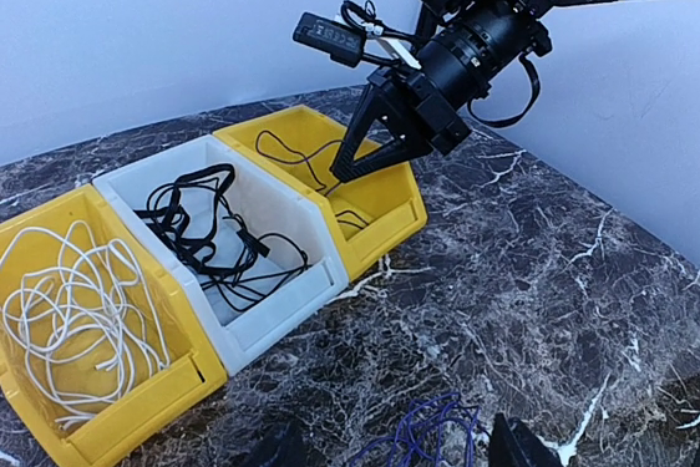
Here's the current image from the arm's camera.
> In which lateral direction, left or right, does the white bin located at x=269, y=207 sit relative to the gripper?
left
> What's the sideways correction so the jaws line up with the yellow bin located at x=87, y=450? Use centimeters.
16.4 left
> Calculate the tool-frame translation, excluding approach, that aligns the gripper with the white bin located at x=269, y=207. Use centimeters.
9.8 left, then 4.1 down
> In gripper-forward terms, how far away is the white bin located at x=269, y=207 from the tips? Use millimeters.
242
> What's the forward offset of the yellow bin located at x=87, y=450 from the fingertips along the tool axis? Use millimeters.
37
